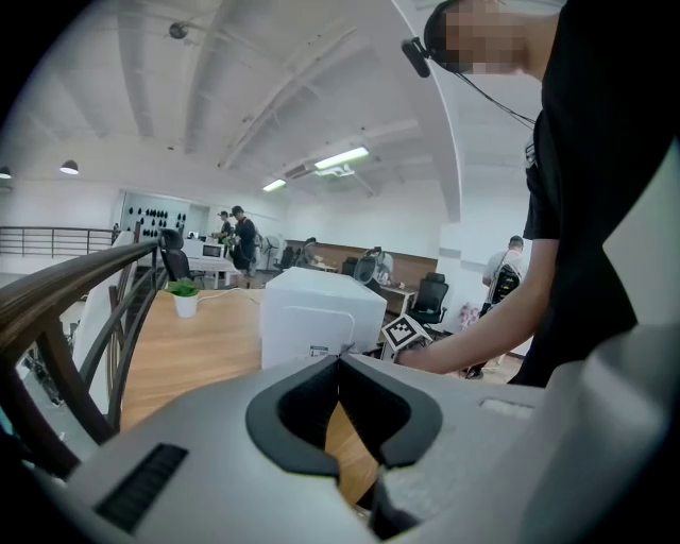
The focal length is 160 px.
Which one is deeper in the image, point (425, 164) or point (286, 279)?
(A) point (425, 164)
(B) point (286, 279)
(A)
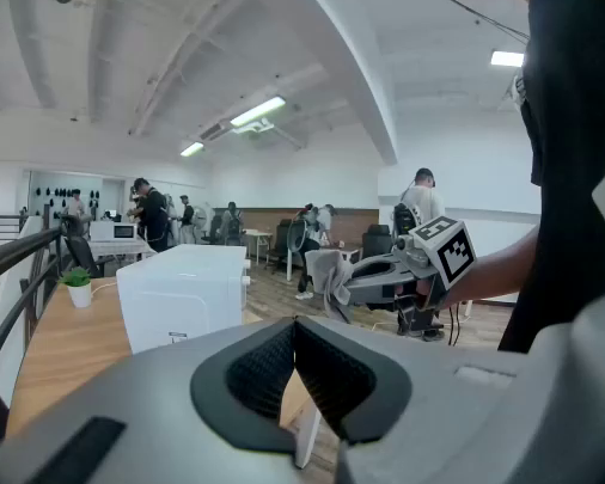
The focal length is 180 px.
Which one is deeper in the image, point (181, 165) or point (267, 289)?
(A) point (267, 289)
(B) point (181, 165)
(B)
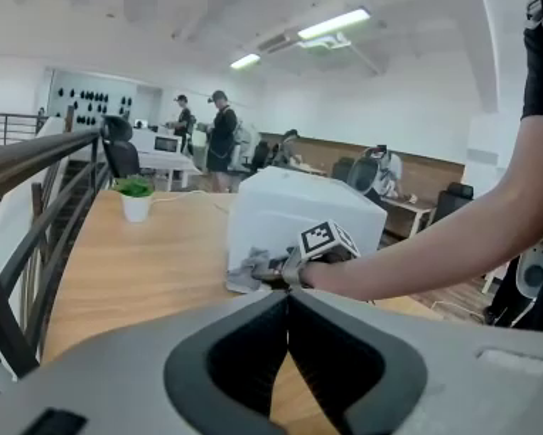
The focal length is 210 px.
Which one is deeper in the image, point (292, 78) or point (428, 115)?
(A) point (428, 115)
(B) point (292, 78)
(B)
